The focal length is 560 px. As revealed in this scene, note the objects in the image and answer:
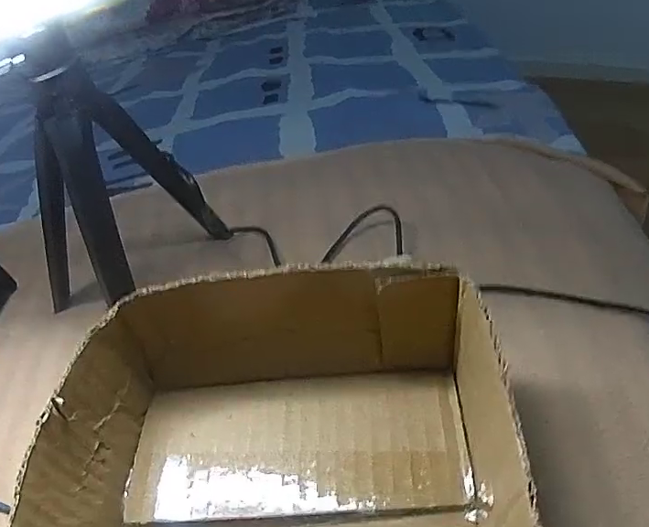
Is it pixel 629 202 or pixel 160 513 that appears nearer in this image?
pixel 160 513

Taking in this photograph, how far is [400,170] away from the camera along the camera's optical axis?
43.2cm

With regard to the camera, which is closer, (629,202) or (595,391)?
(595,391)

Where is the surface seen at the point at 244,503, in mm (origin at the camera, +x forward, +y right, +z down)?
(219, -35, 99)

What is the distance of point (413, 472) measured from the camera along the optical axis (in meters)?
0.220

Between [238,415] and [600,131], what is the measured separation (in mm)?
1264

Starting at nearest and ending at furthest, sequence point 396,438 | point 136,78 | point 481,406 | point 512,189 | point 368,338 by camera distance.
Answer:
1. point 481,406
2. point 396,438
3. point 368,338
4. point 512,189
5. point 136,78

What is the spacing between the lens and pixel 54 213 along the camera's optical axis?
32.3cm

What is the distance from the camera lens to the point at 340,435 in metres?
0.241

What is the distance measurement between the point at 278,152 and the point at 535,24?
1.265 m

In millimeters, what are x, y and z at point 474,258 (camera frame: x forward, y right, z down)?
(339, 91, -5)

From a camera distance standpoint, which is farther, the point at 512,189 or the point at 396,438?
the point at 512,189

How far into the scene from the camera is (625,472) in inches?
8.30

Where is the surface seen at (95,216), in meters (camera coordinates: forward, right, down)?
(0.280, -0.119, -0.030)

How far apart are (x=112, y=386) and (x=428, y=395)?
14.8 centimetres

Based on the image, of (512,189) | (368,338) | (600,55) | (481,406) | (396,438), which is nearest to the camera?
(481,406)

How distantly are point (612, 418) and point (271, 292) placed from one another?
0.559ft

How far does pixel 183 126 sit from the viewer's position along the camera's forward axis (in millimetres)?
624

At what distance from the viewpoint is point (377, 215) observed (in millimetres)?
383

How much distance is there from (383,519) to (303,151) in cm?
36.8

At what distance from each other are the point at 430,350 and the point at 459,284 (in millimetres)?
42

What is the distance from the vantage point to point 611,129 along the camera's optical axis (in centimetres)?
123.4

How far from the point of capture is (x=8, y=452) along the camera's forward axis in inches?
10.69
